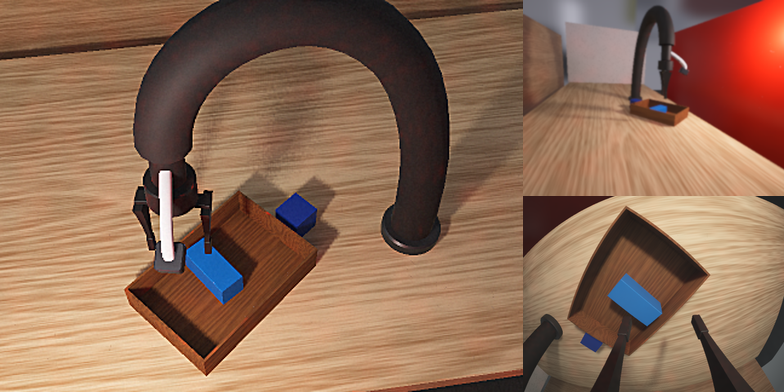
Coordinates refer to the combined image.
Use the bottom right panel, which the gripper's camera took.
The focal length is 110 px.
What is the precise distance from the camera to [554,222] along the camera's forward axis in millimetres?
397

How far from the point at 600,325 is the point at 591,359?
0.644ft

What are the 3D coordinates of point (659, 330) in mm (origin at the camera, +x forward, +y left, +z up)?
(260, -14, -87)

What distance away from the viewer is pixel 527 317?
0.25m

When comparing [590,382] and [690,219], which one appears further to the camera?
[590,382]

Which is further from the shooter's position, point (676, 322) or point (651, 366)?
point (651, 366)

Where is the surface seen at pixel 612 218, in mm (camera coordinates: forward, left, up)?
(162, 74, 134)

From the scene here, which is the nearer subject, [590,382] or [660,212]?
[660,212]

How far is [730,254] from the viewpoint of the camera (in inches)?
7.54

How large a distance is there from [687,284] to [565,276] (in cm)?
25.8

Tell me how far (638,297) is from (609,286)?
0.237 feet

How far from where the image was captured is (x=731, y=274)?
0.21 metres

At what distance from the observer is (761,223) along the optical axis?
0.506 feet

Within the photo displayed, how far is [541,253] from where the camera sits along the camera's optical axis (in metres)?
0.17

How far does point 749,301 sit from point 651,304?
0.912ft

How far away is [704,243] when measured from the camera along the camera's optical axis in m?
0.18

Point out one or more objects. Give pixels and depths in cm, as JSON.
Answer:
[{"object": "block", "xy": [635, 300], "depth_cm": 17.7}, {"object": "tray", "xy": [642, 266], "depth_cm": 19.7}]

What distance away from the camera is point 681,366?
33.2cm
